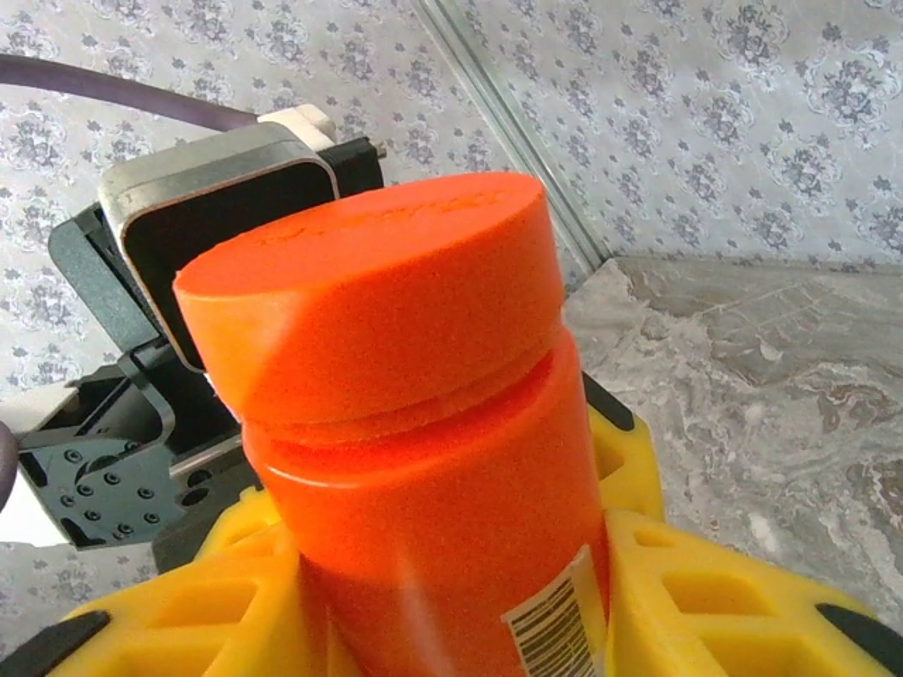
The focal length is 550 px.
[request] up or down in the image to move the gripper away from the orange cap at (x=371, y=303)?
[reply] Down.
[request] In the photo, which way is away from the orange bottle for the gripper, vertically speaking?
[reply] Down.
